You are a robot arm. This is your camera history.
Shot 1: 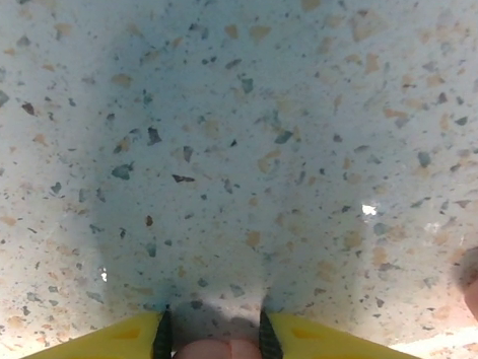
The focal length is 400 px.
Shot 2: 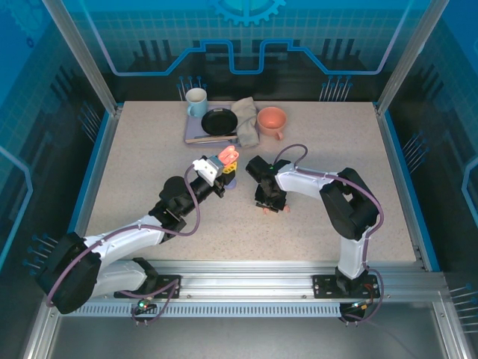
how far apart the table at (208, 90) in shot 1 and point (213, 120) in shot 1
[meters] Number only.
0.005
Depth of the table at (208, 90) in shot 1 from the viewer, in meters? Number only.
0.071
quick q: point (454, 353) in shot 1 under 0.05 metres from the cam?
no
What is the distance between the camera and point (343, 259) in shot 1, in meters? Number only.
0.084
